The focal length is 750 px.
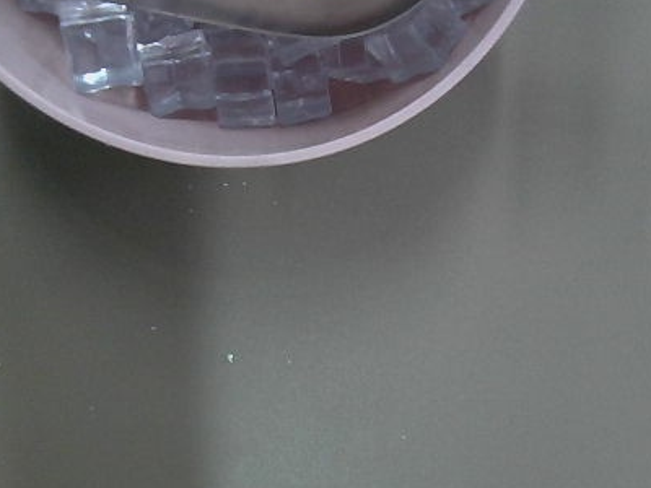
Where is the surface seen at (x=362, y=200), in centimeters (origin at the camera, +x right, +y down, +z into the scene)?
(1.6, -1.8, 32.3)

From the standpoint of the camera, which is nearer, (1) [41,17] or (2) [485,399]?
(1) [41,17]

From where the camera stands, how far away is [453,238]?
32.4 centimetres

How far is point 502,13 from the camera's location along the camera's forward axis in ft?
0.728

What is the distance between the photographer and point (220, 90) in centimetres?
27.2

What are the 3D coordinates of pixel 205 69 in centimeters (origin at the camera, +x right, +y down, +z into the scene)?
(-4.2, -6.1, 26.9)

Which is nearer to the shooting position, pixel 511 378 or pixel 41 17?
pixel 41 17

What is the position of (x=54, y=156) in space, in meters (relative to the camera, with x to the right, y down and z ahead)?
(-0.112, -0.036, 0.322)

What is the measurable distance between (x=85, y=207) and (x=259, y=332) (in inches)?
3.54

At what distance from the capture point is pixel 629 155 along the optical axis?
1.050ft

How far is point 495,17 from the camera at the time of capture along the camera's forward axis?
22.6 centimetres

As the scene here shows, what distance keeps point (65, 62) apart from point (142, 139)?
4.5 centimetres

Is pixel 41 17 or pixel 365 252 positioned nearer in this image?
pixel 41 17

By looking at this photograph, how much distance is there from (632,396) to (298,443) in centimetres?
15.1

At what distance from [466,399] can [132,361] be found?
5.76 inches

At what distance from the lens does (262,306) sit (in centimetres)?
32.7

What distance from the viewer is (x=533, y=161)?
1.053ft

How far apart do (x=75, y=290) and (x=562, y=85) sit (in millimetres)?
225

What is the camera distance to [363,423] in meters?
0.330

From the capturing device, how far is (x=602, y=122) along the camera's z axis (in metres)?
0.319

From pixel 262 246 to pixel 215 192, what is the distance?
0.099 feet
